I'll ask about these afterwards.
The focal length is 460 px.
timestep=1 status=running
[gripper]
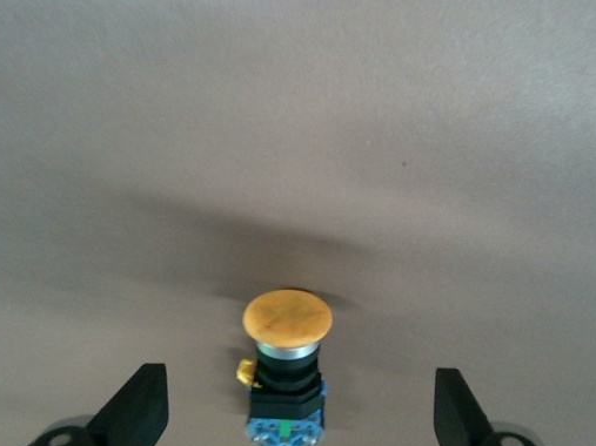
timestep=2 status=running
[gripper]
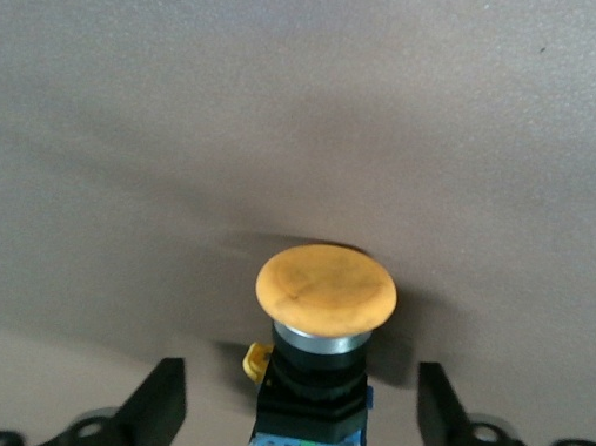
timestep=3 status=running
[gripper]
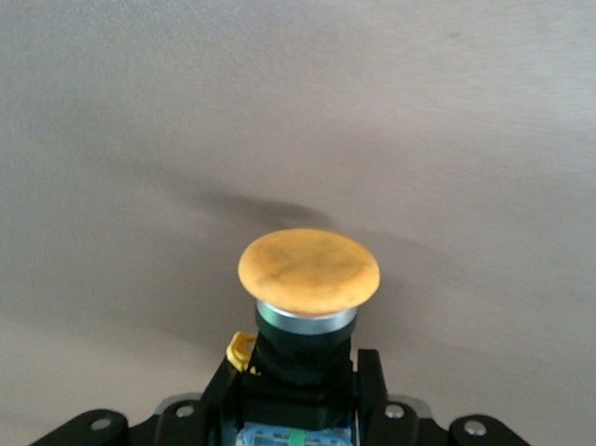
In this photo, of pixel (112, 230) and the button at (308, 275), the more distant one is pixel (112, 230).
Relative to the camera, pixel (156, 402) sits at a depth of 20.6 cm.
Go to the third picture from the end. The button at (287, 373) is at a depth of 20.5 cm.
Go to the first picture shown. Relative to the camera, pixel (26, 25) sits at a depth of 18.7 cm.
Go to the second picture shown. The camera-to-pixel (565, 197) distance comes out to 12.4 cm.
